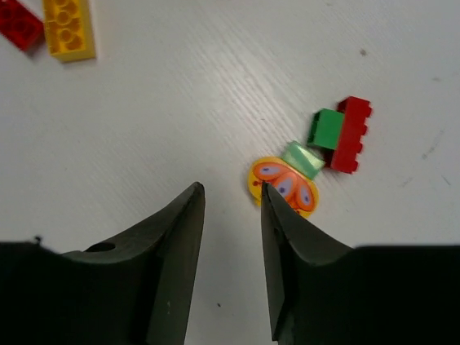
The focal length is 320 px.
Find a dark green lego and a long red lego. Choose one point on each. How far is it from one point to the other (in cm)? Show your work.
Dark green lego: pixel (328, 121), depth ≈ 26.7 cm
Long red lego: pixel (356, 108), depth ≈ 26.7 cm
Offset in the image plane ≈ 2.6 cm
Depth offset = 26.7 − 26.7 = 0.0 cm
Total distance = √(offset in the image plane² + depth offset²) = √(2.6² + 0.0²) = 2.6 cm
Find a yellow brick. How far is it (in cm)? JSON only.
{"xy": [68, 31], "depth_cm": 27.6}
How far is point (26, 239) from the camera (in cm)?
29.1
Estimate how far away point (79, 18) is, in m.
0.277
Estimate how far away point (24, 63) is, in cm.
29.4
